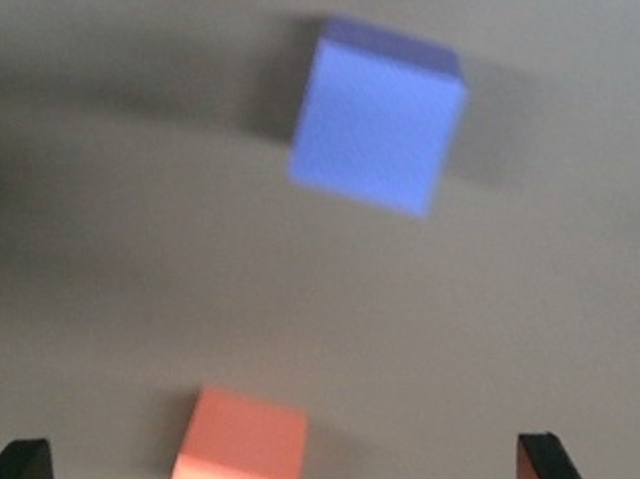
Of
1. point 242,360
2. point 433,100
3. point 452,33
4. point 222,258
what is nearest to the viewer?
point 433,100

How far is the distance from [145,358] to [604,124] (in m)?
0.277

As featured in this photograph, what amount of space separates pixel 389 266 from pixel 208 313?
0.338 ft

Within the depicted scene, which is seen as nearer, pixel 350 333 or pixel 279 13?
pixel 279 13

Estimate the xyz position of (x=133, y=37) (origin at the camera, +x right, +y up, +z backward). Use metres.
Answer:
(-0.088, 0.095, -0.364)

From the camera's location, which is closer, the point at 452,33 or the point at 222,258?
the point at 452,33

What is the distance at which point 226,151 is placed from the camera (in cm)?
38.8

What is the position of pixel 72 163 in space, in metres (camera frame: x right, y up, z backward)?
(-0.125, 0.039, -0.399)

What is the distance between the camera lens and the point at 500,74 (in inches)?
14.06

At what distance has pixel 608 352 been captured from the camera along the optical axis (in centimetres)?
42.6

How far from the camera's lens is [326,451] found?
18.76 inches

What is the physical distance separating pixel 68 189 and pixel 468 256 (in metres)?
0.209

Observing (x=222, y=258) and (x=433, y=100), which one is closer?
(x=433, y=100)

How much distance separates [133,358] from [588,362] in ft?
0.827

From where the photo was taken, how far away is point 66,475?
504mm

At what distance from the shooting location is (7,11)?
0.363 meters

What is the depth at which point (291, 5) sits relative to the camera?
350mm

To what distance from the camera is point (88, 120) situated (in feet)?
1.268

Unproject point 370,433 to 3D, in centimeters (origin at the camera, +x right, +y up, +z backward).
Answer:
(3.0, -11.1, -46.7)

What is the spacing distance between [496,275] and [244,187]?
5.40 inches

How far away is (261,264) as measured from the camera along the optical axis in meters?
0.418

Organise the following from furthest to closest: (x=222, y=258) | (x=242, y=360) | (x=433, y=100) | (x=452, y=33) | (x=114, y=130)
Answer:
(x=242, y=360) → (x=222, y=258) → (x=114, y=130) → (x=452, y=33) → (x=433, y=100)

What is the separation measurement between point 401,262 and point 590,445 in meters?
0.161
